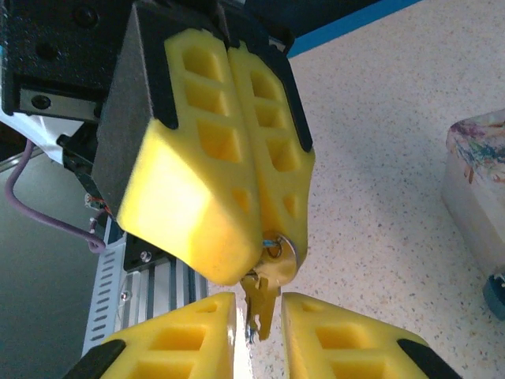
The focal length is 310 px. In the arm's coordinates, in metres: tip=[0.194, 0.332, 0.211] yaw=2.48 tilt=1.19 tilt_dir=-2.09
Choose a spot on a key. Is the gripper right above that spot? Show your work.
Key: at (263, 306)
Spot straight below the gripper: (258, 307)
Gap right in the picture: about 0.006 m
Gap up in the picture: about -0.004 m
Picture right, in the arm's axes = (cos(yaw), sin(yaw)) = (cos(2.48), sin(2.48)) = (-0.789, 0.614)
Picture up, in the arm's axes = (-sin(yaw), cos(yaw)) = (-0.614, -0.789)
Move = gap right * picture right + gap up * picture up = 0.006 * (-0.789, 0.614) + (-0.004) * (-0.614, -0.789) = (-0.002, 0.007) m
Goal = tip + move = (0.194, 0.332) + (-0.002, 0.007) = (0.192, 0.339) m
Distance to move = sqrt((-0.002)^2 + 0.007^2) = 0.007 m
Lined up (within 0.02 m)? 0.007 < 0.02, so yes
